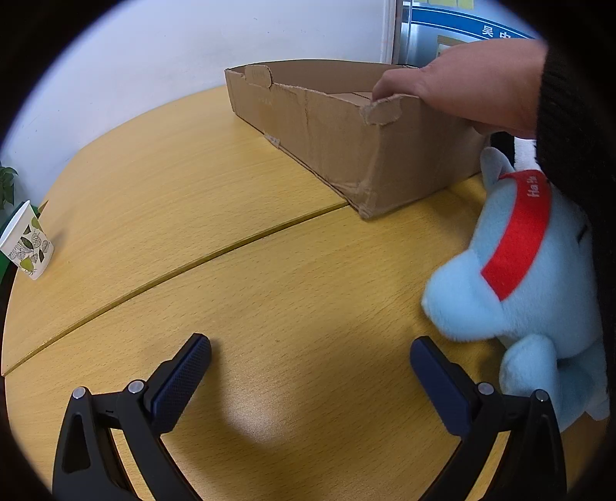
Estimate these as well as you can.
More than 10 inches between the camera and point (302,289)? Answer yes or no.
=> no
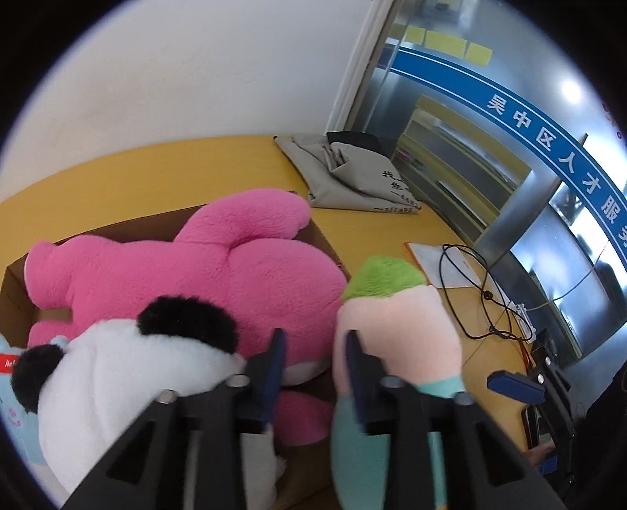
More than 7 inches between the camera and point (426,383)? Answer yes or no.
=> no
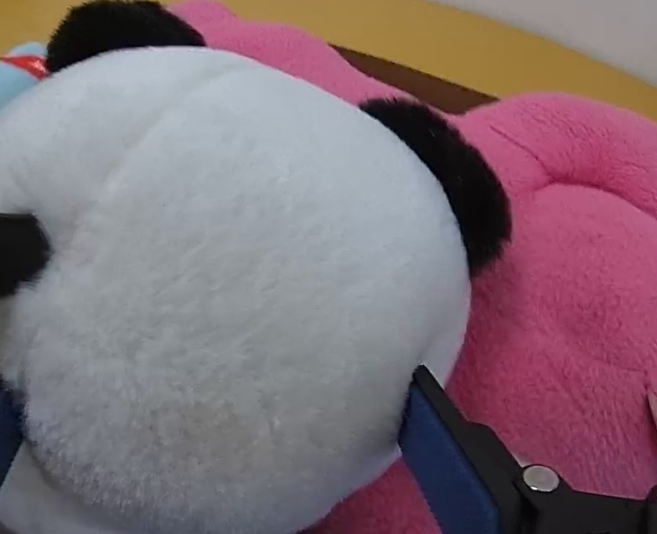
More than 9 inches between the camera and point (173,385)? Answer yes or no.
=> no
